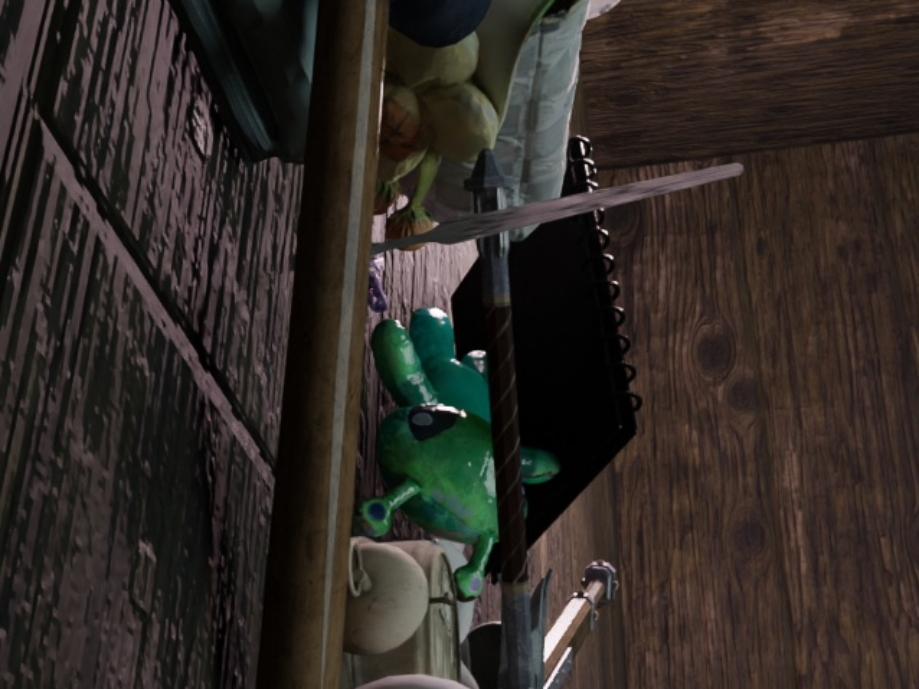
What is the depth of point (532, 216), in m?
0.509
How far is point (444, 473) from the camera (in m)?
0.641
